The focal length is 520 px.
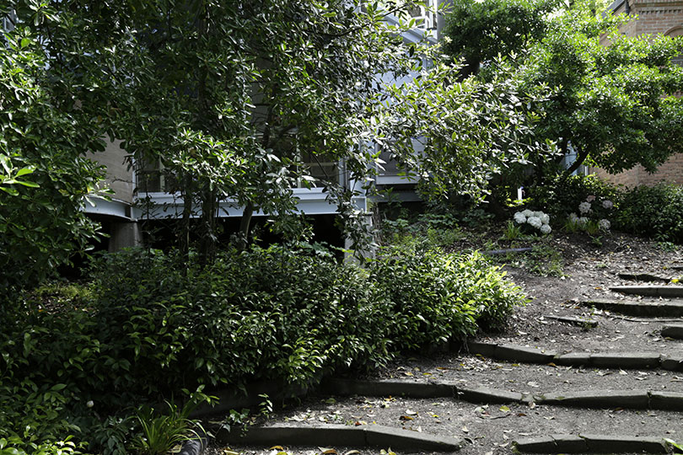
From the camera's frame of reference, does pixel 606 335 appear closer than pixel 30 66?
No

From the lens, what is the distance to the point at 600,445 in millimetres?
3553

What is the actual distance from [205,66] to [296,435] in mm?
2757

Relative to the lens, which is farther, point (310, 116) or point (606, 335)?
point (606, 335)

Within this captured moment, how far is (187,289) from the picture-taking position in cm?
422

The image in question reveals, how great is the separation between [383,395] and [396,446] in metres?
0.85

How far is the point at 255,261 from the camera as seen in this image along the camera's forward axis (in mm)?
5086

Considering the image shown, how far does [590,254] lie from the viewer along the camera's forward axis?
29.7 feet

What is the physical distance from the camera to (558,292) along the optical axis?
7.29 m

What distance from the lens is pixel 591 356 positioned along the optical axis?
5086 millimetres

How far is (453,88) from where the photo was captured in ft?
15.8

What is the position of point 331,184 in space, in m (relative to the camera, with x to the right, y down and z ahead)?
(-0.09, -0.39, 4.84)

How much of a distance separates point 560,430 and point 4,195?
153 inches

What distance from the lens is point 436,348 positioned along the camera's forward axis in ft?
17.8

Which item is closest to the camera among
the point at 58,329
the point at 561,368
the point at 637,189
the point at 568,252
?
the point at 58,329

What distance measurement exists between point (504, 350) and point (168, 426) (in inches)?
136

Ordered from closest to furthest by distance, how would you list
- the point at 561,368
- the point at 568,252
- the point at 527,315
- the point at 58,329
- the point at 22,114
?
the point at 22,114 → the point at 58,329 → the point at 561,368 → the point at 527,315 → the point at 568,252

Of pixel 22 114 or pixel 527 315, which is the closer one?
pixel 22 114

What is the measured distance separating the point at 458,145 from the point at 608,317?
131 inches

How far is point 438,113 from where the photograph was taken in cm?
481

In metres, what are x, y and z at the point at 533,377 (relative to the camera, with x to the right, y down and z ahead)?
(1.80, 1.41, 4.91)

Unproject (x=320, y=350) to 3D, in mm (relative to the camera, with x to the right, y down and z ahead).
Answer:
(-175, 1048, 4441)

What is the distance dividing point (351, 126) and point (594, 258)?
6277 mm
